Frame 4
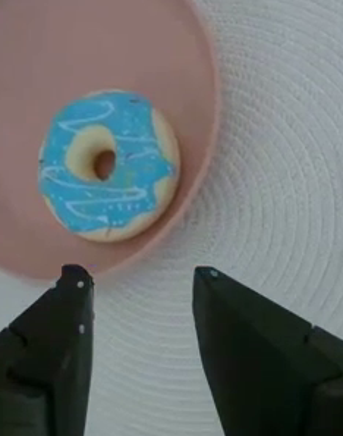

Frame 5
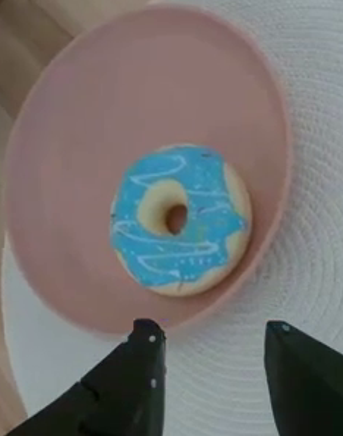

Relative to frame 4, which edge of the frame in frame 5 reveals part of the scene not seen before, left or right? Left
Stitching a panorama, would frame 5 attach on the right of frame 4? No
